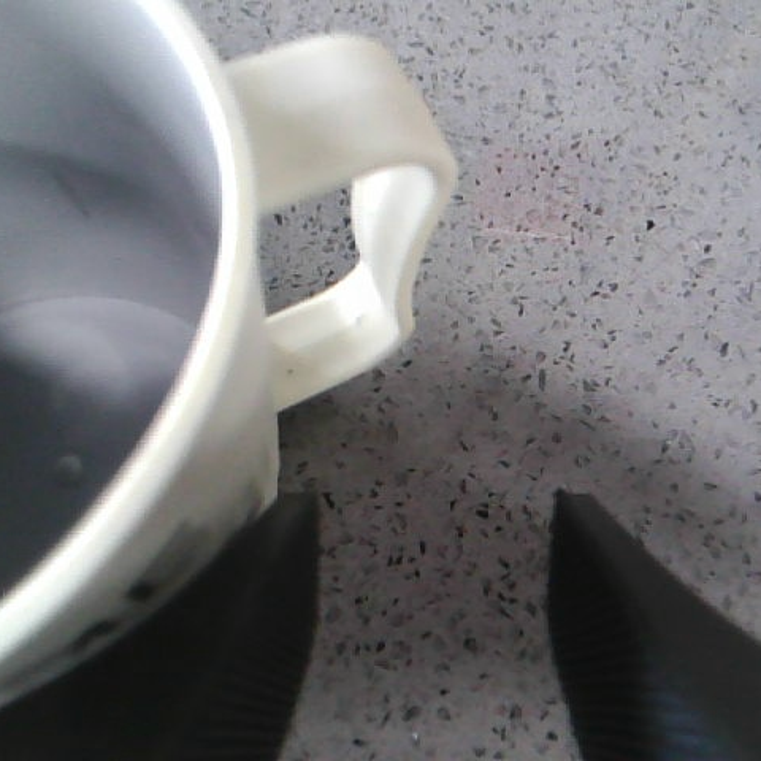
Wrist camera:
Input: With respect to the handle, is the cup on the right or the left as seen in the photo?
Output: Left.
Input: Suppose the handle doesn't move. Would the cup have to travel farther from the camera or closer to the camera to reach it?
Output: Closer.
